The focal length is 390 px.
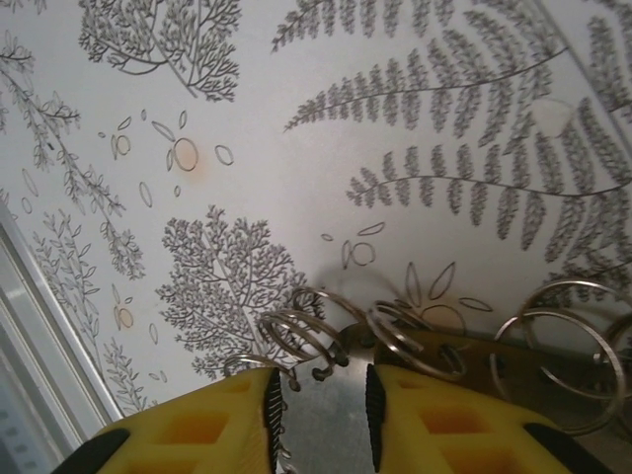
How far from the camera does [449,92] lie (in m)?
0.075

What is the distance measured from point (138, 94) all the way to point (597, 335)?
0.127 meters

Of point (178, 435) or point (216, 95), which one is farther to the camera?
point (216, 95)

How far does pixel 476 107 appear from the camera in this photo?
0.074 meters

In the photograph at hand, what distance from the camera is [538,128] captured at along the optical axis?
0.230 ft

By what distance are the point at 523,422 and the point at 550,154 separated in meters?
0.047

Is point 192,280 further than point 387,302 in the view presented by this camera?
Yes

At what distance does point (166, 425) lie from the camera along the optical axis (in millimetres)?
65

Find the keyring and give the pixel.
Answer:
[405, 340]

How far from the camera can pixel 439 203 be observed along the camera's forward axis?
8.2 cm

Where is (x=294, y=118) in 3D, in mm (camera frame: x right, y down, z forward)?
(-6, -28, 91)

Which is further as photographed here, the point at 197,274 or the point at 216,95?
the point at 197,274

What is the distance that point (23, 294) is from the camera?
0.176 meters

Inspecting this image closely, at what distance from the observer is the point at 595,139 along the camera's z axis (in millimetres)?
67

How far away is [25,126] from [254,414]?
0.455ft

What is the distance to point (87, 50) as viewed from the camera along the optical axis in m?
0.115

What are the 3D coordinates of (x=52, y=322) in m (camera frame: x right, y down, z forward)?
(-0.120, 0.039, 0.172)

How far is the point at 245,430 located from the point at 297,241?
0.158 ft
